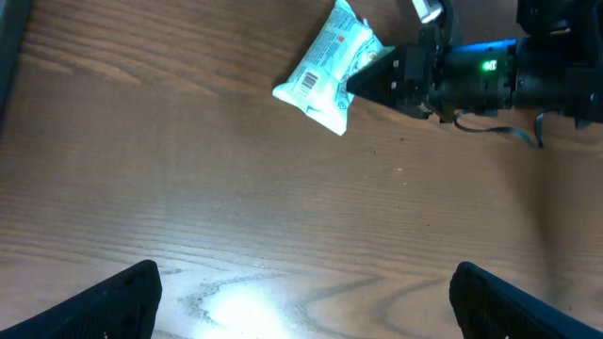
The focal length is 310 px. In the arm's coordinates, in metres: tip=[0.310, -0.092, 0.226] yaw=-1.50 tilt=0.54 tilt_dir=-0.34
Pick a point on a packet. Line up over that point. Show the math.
Packet: at (346, 46)
Where the gripper would land: (250, 208)
Offset right in the image: about 0.091 m
Offset up in the image: about 0.169 m
Image right, in the arm's axes = (cos(yaw), sin(yaw)) = (cos(-1.50), sin(-1.50)) = (0.071, -0.997)
Image up, in the arm's axes = (-sin(yaw), cos(yaw)) = (0.997, 0.071)
Move = offset right * image right + offset up * image up = 0.091 * (0.071, -0.997) + 0.169 * (0.997, 0.071) = (0.175, -0.079) m
New position = tip + move = (0.310, -0.092) + (0.175, -0.079) = (0.485, -0.171) m
Length of the move = sqrt(0.175^2 + (-0.079)^2) = 0.192 m
Lined up already (within 0.02 m)? 0.192 >= 0.02, so no
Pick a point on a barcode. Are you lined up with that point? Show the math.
Barcode: at (311, 78)
Where the gripper would land: (250, 208)
Offset right in the image: about 0.057 m
Offset up in the image: about 0.134 m
Image right, in the arm's axes = (cos(yaw), sin(yaw)) = (cos(-1.50), sin(-1.50)) = (0.071, -0.997)
Image up, in the arm's axes = (-sin(yaw), cos(yaw)) = (0.997, 0.071)
Move = offset right * image right + offset up * image up = 0.057 * (0.071, -0.997) + 0.134 * (0.997, 0.071) = (0.138, -0.047) m
New position = tip + move = (0.310, -0.092) + (0.138, -0.047) = (0.448, -0.139) m
Length of the move = sqrt(0.138^2 + (-0.047)^2) = 0.146 m
Lined up (within 0.02 m)? 0.146 >= 0.02, so no
